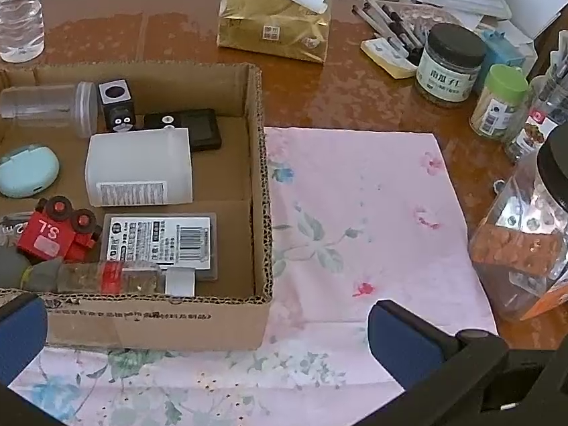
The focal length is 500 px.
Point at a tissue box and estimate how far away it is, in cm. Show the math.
Position in the image: (265, 23)
Edges: (219, 15), (328, 33)
Span in the image = √((328 − 219)² + (33 − 15)²) = 110 px
True span ≈ 13.0 cm
Depth = focal length × true span ÷ span in the image = 500 × 13.0 ÷ 110 = 59.1 cm
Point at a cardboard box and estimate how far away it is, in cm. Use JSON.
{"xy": [227, 310], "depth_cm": 29.1}
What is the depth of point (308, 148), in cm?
48.3
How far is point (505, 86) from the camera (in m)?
0.46
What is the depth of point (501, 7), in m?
1.02
